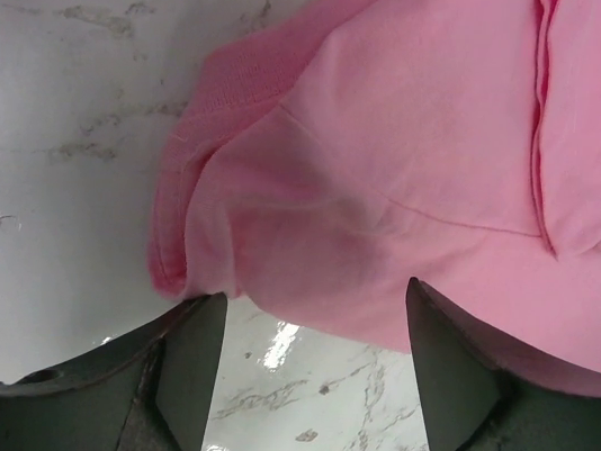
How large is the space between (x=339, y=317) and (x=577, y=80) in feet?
0.439

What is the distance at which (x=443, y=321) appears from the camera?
0.103m

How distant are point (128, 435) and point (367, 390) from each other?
0.146 m

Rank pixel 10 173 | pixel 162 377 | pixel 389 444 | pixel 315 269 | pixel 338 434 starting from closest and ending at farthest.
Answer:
pixel 162 377, pixel 10 173, pixel 315 269, pixel 338 434, pixel 389 444

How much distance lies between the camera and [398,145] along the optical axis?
15.1 cm

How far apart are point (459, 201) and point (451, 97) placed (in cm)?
4.1

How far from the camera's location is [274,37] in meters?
0.129

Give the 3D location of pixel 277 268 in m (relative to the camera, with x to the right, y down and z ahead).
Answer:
(-0.008, 0.014, 0.148)

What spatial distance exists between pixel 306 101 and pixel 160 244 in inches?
2.41

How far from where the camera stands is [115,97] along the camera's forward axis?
0.395 feet

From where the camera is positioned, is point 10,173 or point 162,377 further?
point 10,173

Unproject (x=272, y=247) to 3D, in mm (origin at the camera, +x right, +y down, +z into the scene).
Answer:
(-9, 7, 145)

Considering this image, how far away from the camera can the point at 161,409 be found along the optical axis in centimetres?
9.0

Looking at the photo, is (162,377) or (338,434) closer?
(162,377)

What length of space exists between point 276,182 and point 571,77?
12.8 centimetres

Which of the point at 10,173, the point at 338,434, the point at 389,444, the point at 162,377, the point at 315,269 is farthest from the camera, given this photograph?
the point at 389,444

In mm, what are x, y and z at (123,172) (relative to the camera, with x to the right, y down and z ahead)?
(-50, -15, 127)

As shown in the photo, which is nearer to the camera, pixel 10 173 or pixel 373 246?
pixel 10 173

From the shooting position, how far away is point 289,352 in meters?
0.174

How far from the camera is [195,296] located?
0.430 ft

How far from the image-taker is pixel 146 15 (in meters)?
0.117

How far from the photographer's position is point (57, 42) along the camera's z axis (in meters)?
0.111

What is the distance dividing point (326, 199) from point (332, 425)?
0.115m
